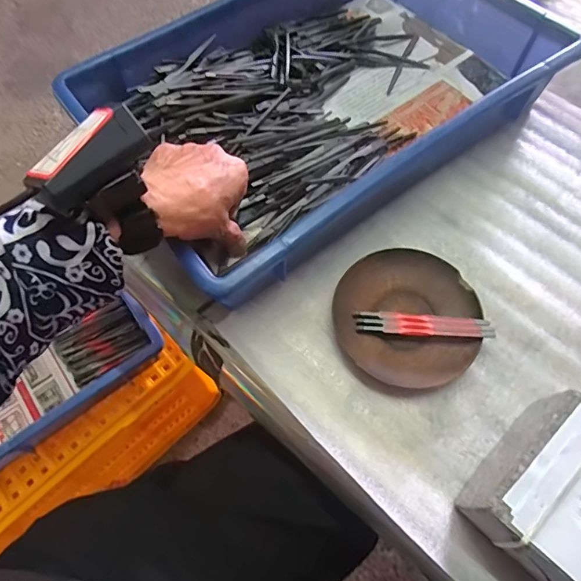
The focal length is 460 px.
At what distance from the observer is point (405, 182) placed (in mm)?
425

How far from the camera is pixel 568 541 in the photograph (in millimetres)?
272

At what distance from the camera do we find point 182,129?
0.426 m

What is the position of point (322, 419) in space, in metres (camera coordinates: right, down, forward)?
(0.023, 0.095, 0.347)

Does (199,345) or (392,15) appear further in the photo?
(392,15)

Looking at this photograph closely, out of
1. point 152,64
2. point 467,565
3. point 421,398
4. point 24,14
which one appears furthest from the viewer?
point 24,14

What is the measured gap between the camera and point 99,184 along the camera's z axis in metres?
0.252

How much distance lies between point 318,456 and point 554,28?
453 millimetres

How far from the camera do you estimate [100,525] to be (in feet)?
1.159

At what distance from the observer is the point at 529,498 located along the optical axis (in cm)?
27.9

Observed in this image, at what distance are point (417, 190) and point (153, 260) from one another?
0.837 ft

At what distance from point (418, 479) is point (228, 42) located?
0.452m

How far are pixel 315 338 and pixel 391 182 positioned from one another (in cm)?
14.9

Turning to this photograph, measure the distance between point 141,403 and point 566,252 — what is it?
1.801 feet

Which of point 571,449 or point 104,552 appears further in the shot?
point 104,552

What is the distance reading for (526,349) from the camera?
1.241 ft

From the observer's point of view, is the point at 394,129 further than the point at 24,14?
No

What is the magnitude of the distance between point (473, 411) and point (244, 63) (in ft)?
1.285

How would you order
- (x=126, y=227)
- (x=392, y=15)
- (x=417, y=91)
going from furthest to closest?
(x=392, y=15) → (x=417, y=91) → (x=126, y=227)

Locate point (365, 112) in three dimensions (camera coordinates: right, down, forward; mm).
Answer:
(79, -190, 484)

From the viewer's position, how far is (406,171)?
0.399m

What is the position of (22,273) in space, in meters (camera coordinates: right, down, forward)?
(-0.155, -0.010, 0.258)

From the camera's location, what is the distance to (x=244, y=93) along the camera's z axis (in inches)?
17.25
